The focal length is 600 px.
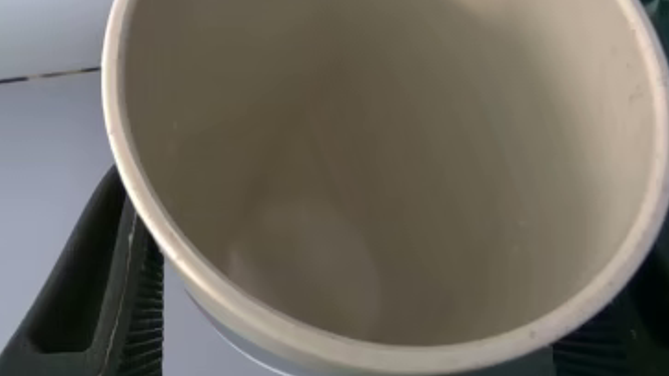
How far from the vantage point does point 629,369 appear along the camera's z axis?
0.264 feet

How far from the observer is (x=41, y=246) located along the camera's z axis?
36.1cm

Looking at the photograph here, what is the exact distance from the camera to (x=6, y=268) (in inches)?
13.44

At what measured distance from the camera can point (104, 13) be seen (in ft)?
1.41

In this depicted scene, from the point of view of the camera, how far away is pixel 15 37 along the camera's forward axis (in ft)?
1.31

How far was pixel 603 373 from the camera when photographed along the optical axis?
8.6 cm

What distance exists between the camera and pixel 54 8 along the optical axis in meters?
0.40

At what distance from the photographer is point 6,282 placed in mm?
337

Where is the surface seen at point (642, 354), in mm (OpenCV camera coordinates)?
(40, 22, 80)

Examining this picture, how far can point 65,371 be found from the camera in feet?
0.23

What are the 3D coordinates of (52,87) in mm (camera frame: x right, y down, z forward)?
(-215, -77, 439)
